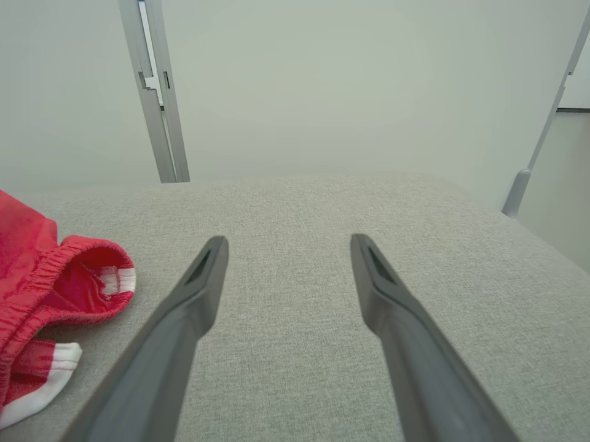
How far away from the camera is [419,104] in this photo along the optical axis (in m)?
0.753

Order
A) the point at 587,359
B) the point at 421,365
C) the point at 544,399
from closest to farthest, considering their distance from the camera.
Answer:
the point at 421,365, the point at 544,399, the point at 587,359

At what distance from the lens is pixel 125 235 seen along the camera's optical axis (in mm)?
320

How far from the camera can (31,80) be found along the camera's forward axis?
601 millimetres

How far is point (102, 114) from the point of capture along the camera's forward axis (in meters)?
0.659

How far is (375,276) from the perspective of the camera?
89 mm

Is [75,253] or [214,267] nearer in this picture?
[214,267]

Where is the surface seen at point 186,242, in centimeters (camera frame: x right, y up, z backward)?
(-11.4, -2.3, -31.4)

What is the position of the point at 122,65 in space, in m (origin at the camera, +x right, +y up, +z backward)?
(-0.366, 0.331, -0.617)

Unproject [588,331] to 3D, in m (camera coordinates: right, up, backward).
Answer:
(0.237, -0.089, -0.248)

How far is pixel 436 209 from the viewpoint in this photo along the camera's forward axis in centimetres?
40.5

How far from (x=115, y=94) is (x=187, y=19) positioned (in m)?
0.226

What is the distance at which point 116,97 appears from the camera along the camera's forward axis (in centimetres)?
64.5

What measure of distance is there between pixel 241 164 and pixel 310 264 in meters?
0.531

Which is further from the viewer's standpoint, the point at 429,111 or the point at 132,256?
the point at 429,111

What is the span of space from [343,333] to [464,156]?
785mm

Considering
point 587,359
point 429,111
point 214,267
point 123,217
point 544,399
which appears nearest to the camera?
point 214,267

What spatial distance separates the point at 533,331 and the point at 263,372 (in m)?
0.213

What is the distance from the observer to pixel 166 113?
0.681m

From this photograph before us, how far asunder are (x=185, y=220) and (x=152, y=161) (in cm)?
46.2

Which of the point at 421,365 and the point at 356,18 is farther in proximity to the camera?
the point at 356,18

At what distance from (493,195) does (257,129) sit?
2.362ft

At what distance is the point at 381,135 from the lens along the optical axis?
779 mm
